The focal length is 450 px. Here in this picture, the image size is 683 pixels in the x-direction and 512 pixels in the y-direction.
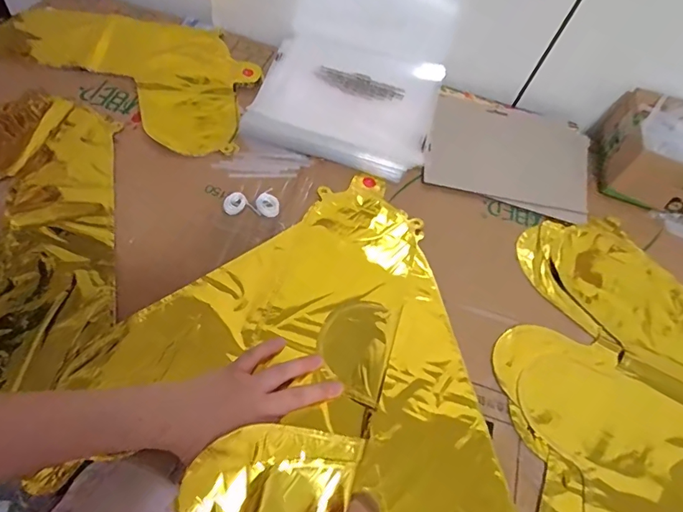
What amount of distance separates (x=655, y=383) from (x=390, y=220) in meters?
0.293

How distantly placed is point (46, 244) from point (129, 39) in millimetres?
350

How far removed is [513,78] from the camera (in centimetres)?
66.2

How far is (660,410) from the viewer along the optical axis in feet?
1.476

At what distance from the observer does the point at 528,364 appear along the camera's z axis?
0.451m

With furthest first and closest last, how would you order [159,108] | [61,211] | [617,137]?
[617,137]
[159,108]
[61,211]

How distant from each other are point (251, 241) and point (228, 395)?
0.172m

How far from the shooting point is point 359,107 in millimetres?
669

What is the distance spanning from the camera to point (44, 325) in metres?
0.383

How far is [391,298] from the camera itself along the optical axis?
1.504 feet

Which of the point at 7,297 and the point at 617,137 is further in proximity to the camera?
the point at 617,137

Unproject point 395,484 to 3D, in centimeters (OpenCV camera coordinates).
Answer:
(4.2, 18.8, 37.6)

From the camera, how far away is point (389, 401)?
0.407 m

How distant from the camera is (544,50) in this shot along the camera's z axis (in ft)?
2.064

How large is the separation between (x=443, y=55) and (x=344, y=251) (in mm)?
342

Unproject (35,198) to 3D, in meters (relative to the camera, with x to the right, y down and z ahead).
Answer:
(-0.331, -0.063, 0.450)

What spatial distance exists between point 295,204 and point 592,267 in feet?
1.084

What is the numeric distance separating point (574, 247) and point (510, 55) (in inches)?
11.02

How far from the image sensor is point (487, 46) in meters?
0.639

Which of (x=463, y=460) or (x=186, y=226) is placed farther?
(x=186, y=226)

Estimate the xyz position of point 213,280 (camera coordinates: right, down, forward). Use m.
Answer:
(-0.127, 0.025, 0.434)

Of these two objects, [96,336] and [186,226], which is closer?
[96,336]

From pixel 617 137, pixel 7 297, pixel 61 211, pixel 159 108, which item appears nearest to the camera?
pixel 7 297
